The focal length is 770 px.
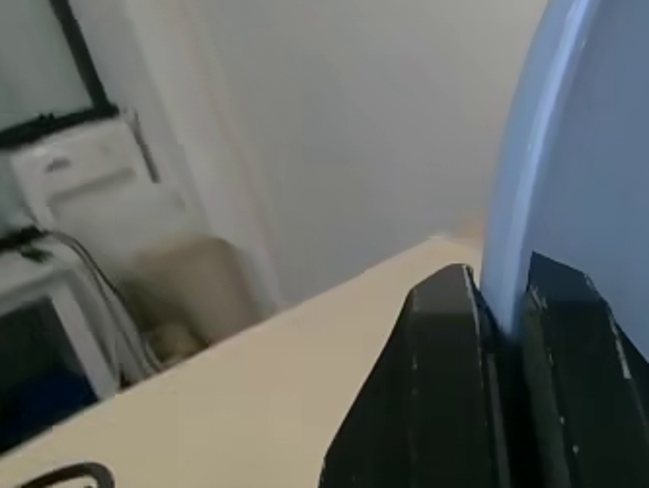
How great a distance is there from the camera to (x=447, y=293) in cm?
7.8

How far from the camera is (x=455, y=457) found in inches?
2.46

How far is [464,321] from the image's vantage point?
0.074 meters

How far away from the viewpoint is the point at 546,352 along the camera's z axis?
71 mm

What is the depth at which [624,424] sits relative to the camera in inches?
2.51

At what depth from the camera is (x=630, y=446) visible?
0.062m

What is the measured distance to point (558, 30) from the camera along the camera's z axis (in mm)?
76

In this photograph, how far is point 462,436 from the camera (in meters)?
0.064
